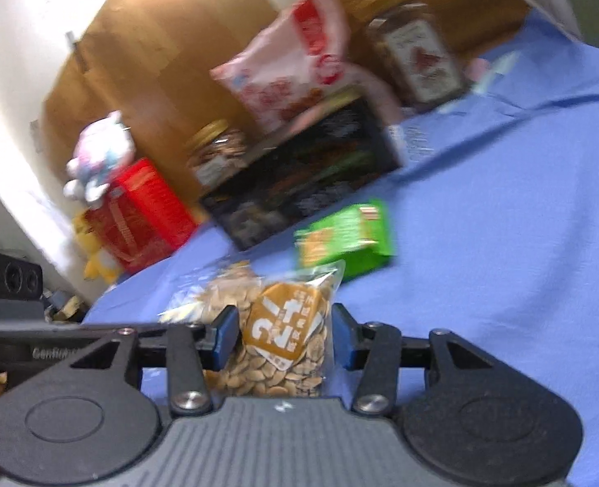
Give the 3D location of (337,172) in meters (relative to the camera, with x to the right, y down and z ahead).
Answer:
(0.033, -0.062, 0.264)

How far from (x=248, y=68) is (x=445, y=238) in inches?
15.35

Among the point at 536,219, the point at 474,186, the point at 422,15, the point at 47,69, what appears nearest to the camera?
the point at 536,219

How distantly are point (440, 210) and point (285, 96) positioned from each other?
1.004ft

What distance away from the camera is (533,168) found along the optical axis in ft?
0.500

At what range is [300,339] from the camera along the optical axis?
12.5cm

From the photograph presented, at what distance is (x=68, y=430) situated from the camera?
37 mm

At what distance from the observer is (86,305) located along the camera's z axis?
777 mm

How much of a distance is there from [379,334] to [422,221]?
0.405ft

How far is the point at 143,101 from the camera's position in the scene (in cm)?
52.3

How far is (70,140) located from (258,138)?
1.746 feet

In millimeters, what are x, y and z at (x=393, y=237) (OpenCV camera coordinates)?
(63, -4, 201)

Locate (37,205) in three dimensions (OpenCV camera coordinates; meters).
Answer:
(-0.841, -0.119, 0.717)

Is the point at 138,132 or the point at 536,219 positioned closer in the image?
the point at 536,219

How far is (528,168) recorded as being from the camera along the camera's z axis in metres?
0.155

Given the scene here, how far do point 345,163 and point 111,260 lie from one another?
0.659 m

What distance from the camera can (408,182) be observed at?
23.5cm

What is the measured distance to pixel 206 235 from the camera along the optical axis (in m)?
0.527

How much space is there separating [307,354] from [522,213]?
13.9 cm

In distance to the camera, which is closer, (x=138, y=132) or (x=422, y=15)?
(x=422, y=15)

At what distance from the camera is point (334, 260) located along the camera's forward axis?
0.654ft

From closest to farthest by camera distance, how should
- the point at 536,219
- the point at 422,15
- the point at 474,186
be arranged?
the point at 536,219
the point at 474,186
the point at 422,15

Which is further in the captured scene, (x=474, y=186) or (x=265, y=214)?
(x=265, y=214)
